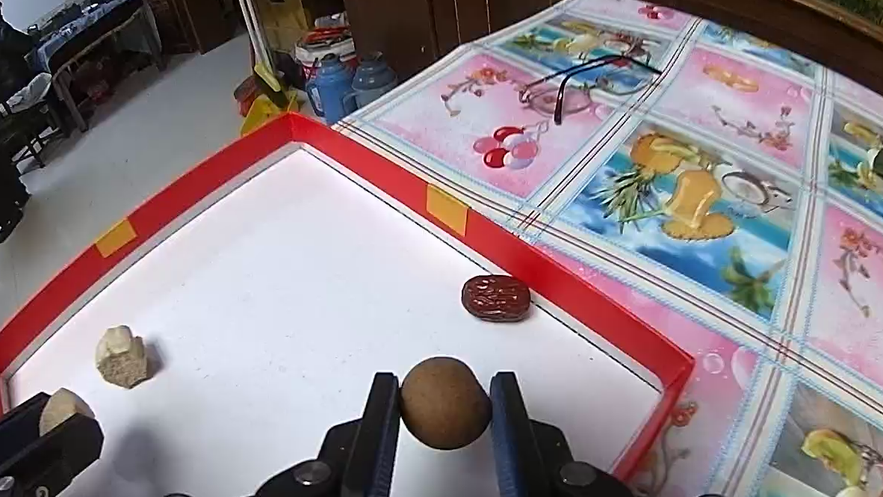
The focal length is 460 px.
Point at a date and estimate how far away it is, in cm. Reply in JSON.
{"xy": [495, 298], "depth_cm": 18.2}
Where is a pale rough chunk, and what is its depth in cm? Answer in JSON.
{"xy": [123, 356], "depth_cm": 16.5}
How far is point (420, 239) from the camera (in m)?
0.22
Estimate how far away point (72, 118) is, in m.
2.50
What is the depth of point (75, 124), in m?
2.54
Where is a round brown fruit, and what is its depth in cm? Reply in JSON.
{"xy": [444, 412], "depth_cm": 10.7}
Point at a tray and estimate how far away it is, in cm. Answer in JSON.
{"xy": [595, 296], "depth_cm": 16.7}
